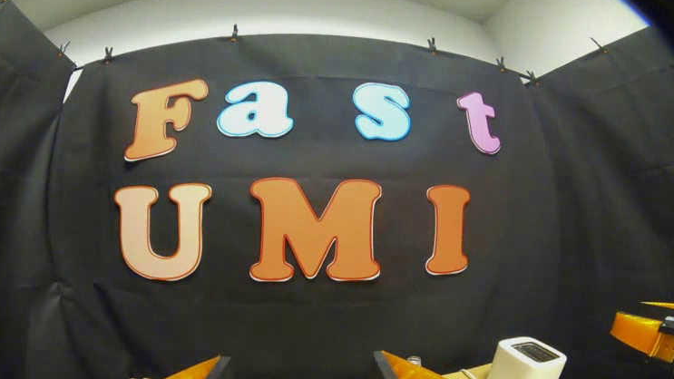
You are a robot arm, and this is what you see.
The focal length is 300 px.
Estimate the distance from the camera to the surface at (149, 250). Use metres.
Answer:
~0.697 metres.
How far does the camera sit from the surface at (290, 76) (metres)?
Answer:
~0.900 metres.
Need depth of the surface at (332, 67) from the camera. Use metres.
Answer:
~0.935 metres.
How far from the camera would you say the surface at (495, 128) is (metres)?
Answer:
~0.997 metres.
Tell me how far into the scene the surface at (409, 308) sits, measured from the camera. Use metres.
Answer:
~0.792 metres.
Is the surface at (466, 140) more than 0.52 metres from where the picture was taken?
Answer:
Yes.
